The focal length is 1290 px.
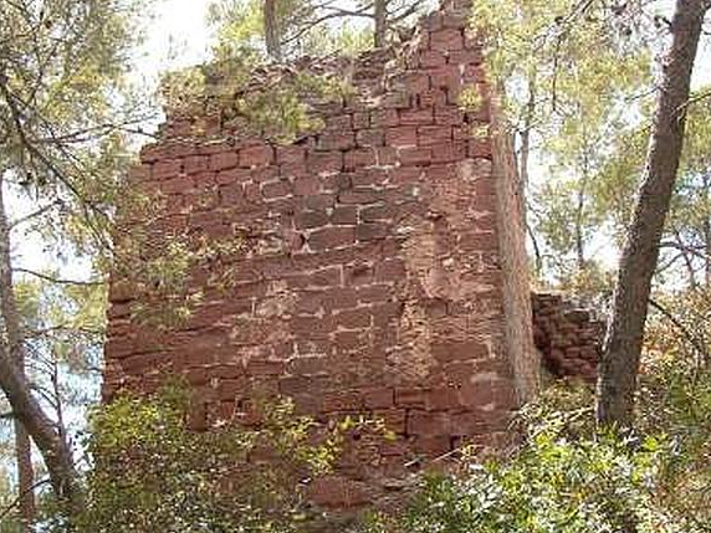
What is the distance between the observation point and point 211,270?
26.4 feet

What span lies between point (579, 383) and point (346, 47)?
285 inches

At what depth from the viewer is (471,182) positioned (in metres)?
7.73

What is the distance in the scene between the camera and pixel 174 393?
22.2ft

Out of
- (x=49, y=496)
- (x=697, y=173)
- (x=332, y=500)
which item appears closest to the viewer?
(x=49, y=496)

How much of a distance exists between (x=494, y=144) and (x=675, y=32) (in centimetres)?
219

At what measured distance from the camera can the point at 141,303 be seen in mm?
7829

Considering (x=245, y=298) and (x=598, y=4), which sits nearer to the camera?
(x=598, y=4)

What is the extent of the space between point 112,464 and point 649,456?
2517 mm

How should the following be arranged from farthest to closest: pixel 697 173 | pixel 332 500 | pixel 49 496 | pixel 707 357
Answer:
pixel 697 173
pixel 332 500
pixel 49 496
pixel 707 357

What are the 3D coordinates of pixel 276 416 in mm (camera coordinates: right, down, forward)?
(-413, 787, 6742)

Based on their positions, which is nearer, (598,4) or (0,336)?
(598,4)

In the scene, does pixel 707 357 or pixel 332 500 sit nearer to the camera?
pixel 707 357

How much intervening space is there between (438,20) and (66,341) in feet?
14.3

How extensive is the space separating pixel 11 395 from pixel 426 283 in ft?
8.24

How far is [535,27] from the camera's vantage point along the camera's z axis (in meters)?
6.24

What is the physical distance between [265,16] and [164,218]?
6.03 m

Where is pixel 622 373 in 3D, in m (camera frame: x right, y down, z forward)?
(1.22, 0.49, 5.89)

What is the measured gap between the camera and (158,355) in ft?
26.4

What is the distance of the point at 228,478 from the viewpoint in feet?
20.3

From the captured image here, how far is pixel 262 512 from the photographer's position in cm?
621

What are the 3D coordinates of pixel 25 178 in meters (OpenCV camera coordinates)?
(-1.63, -0.44, 6.39)

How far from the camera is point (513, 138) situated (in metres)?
9.39
